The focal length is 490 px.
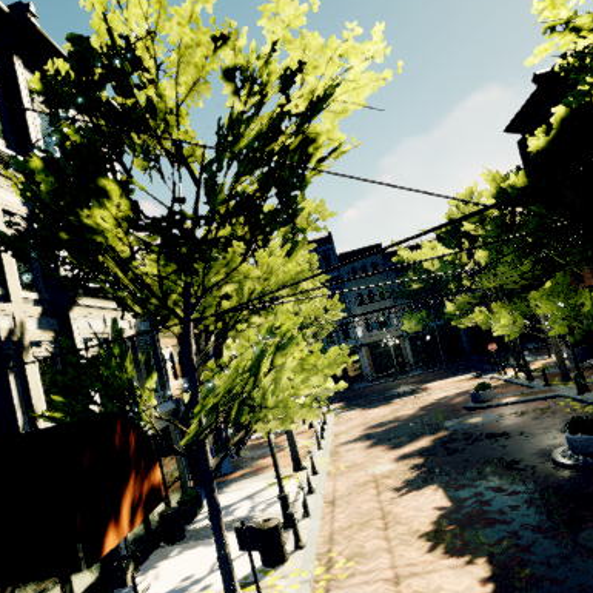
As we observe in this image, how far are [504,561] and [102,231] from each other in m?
8.89

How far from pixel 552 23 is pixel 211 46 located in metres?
7.78

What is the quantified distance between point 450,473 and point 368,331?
1292 inches

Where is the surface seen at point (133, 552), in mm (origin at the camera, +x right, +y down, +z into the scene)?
(-4122, 6452, 11905)

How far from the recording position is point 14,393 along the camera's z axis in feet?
31.6

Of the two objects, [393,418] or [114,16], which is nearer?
[114,16]

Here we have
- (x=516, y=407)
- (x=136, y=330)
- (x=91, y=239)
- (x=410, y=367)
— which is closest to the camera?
(x=91, y=239)

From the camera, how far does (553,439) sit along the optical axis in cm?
1526

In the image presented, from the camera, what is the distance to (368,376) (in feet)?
138

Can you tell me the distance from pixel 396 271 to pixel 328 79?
126ft

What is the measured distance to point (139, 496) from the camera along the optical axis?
5398 mm

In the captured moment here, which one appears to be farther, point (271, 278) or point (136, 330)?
point (136, 330)

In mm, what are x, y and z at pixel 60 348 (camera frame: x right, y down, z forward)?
(-5706, 1281, 11599)

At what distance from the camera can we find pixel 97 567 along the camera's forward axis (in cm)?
1081

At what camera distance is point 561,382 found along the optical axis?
75.8 ft

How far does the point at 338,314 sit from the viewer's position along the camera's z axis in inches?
738

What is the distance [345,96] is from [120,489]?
8.08 m

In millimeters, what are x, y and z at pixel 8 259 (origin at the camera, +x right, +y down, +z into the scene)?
(-6213, -780, 10386)

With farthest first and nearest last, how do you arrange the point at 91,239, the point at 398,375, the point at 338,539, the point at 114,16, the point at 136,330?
the point at 398,375
the point at 136,330
the point at 338,539
the point at 114,16
the point at 91,239

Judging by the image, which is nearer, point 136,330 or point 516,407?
point 136,330

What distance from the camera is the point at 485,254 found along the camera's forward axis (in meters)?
24.7

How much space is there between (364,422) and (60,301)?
58.4ft

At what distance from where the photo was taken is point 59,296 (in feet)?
38.4
